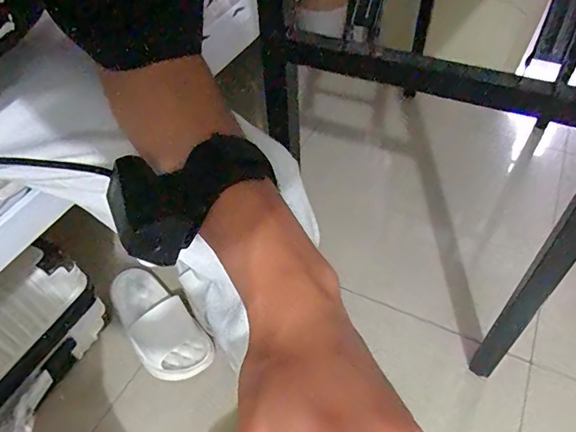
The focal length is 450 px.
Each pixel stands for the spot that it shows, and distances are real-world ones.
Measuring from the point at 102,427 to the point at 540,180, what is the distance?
3.911ft

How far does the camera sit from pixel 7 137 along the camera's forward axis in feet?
1.222

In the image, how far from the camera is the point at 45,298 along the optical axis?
67.0cm

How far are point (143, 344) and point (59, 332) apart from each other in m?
0.133

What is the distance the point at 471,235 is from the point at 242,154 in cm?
147.7

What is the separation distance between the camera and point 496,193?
1388 mm

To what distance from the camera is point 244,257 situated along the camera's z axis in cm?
23.2

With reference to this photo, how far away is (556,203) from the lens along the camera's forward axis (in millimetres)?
1228

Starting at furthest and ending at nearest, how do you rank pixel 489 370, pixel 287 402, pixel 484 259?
pixel 484 259
pixel 489 370
pixel 287 402

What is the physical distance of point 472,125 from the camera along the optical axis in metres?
1.240

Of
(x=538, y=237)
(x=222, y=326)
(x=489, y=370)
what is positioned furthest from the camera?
(x=538, y=237)

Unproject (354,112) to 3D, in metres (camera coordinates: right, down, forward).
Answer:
(0.187, -0.291, 1.247)

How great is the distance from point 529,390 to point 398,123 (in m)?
0.724

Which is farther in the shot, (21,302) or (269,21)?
(21,302)

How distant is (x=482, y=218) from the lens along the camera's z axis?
4.932 ft

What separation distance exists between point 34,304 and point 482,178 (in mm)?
1245

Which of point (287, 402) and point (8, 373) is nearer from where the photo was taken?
point (287, 402)

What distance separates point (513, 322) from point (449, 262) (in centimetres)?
20.5

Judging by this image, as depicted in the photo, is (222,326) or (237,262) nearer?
(237,262)

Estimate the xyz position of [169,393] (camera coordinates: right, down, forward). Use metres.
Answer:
(-0.200, 0.299, 0.750)

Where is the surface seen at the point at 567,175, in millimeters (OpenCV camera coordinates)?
(704, -101, 1121)

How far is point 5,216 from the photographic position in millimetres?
488

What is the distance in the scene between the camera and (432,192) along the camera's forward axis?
1.074 metres
